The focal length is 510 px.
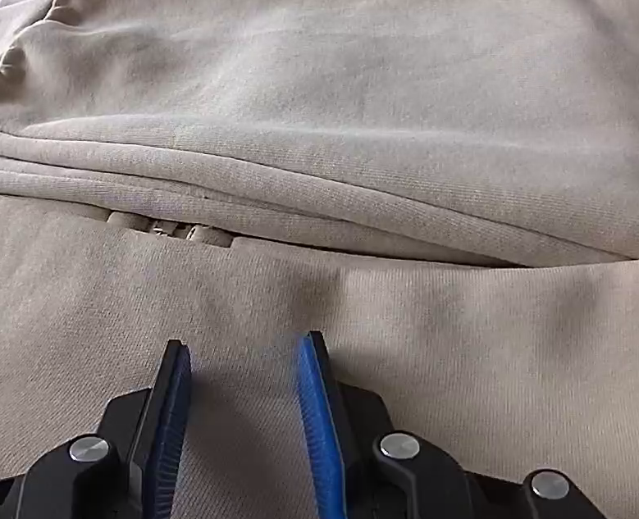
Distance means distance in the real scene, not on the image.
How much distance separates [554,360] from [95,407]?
0.391 ft

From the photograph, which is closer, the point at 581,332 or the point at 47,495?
the point at 47,495

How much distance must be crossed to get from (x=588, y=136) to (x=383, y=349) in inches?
4.00

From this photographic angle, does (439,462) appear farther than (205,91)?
No

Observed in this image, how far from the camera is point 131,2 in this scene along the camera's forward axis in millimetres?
240

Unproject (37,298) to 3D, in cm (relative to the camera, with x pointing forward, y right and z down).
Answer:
(13.9, -8.7, 1.3)

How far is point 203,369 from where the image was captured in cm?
12.5

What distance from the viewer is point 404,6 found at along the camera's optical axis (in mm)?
209

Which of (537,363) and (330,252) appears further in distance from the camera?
(330,252)

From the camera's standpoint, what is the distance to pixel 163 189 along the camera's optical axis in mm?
154

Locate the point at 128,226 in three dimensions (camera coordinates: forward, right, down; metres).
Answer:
(0.156, -0.062, -0.010)

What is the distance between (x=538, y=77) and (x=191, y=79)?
143 millimetres

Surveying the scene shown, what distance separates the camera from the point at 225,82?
194mm

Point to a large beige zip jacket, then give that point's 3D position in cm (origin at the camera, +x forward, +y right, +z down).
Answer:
[371, 117], at (17.0, 1.9, -4.9)

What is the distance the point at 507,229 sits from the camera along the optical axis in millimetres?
129

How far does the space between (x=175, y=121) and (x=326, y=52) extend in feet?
0.24

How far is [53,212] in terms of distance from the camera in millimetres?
157

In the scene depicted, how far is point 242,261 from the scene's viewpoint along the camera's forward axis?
14.0 centimetres
